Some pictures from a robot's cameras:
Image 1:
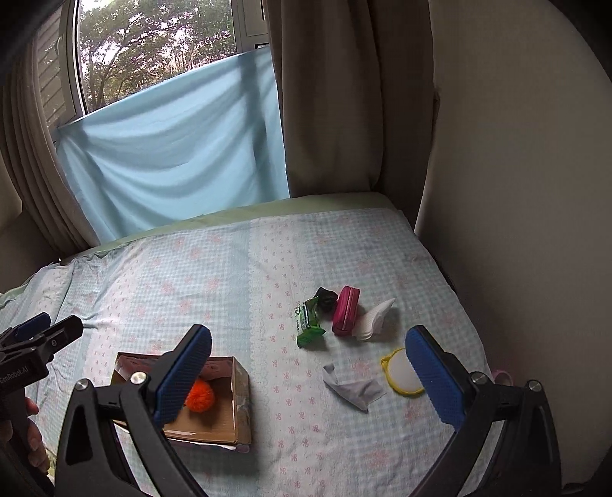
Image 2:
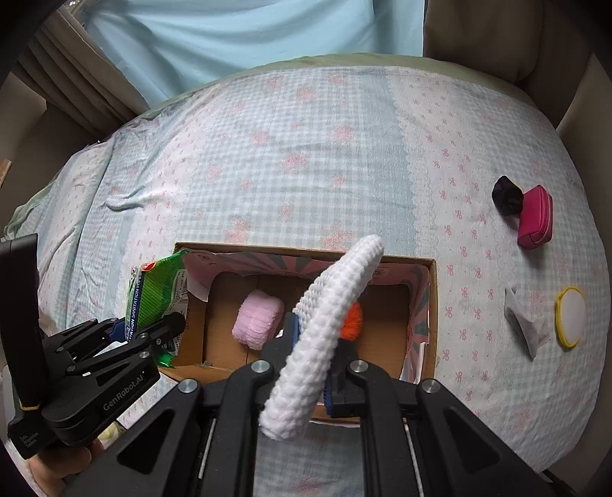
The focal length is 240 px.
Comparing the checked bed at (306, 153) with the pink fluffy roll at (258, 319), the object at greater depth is the checked bed.
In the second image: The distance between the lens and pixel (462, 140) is 33.6 centimeters.
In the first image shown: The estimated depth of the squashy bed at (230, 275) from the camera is 66.7 centimeters.
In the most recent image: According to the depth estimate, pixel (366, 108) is 40.0 centimeters from the camera.
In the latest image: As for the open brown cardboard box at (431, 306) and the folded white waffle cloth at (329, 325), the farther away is the open brown cardboard box.
